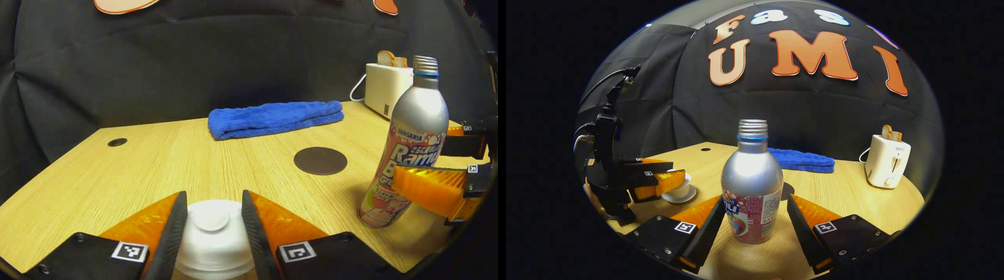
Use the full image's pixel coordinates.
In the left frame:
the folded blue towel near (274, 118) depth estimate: 47.6cm.
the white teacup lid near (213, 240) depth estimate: 11.6cm.
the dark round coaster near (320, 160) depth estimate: 32.8cm.
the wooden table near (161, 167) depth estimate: 33.8cm.
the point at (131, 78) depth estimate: 45.3cm.
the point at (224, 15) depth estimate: 40.0cm.
